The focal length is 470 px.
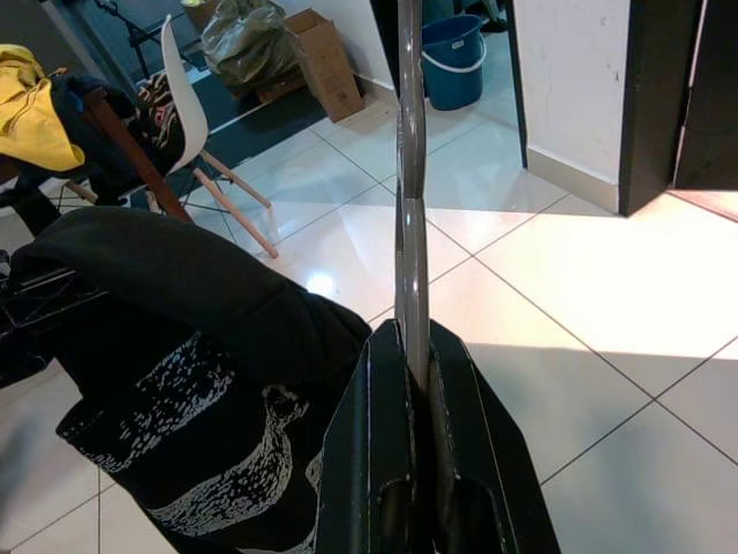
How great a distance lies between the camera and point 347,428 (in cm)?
7.2

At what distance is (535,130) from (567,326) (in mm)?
626

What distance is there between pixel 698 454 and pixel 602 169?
0.706 m

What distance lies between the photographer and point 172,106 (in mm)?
1340

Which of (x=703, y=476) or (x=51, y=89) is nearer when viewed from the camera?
(x=703, y=476)

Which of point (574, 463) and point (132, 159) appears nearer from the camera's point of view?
point (574, 463)

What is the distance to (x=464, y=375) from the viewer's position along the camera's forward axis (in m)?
0.080

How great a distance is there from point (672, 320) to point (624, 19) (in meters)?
0.611

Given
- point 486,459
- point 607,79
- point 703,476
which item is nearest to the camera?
point 486,459

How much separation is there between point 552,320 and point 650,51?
0.594 meters

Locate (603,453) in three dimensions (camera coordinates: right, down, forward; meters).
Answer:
(0.433, 0.323, 0.856)

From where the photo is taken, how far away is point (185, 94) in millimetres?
1375

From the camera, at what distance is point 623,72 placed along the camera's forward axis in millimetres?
1006

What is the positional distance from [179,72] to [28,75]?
0.365 meters

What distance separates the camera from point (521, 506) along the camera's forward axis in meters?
0.063

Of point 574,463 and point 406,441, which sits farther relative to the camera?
point 574,463

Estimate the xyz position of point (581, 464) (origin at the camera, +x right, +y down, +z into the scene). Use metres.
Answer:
(0.394, 0.344, 0.857)

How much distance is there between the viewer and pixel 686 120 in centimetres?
109.3

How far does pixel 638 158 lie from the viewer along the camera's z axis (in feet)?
3.713

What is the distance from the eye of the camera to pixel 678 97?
106.7 cm

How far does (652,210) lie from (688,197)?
0.089 metres

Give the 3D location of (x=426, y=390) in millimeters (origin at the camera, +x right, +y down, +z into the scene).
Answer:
(11, 20, 81)

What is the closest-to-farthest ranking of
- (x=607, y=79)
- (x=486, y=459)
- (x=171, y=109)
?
1. (x=486, y=459)
2. (x=607, y=79)
3. (x=171, y=109)
